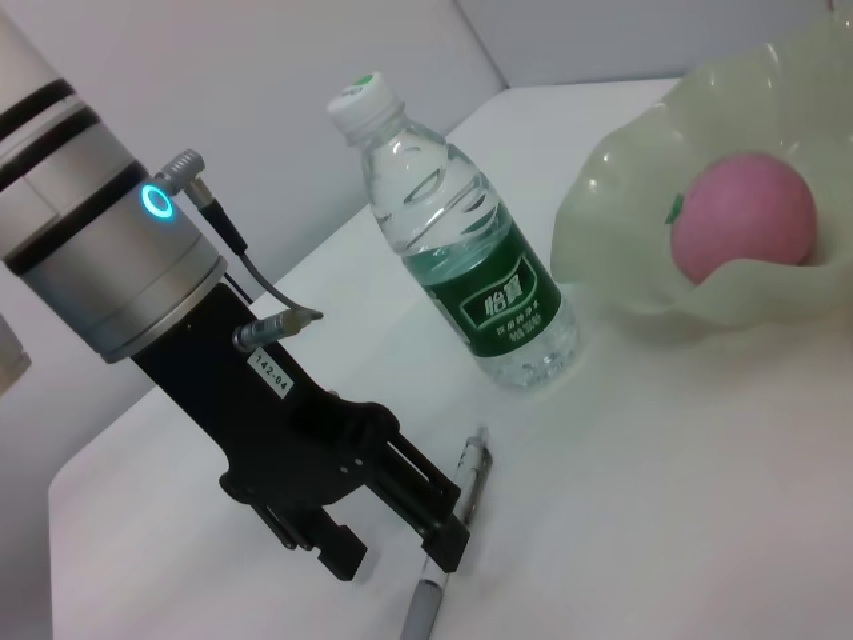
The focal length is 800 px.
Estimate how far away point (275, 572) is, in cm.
44.1
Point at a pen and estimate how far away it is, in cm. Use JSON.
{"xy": [475, 466], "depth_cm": 40.1}
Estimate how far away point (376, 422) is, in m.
0.314
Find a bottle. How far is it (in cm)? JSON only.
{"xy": [443, 216], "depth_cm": 38.2}
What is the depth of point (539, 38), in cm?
73.6
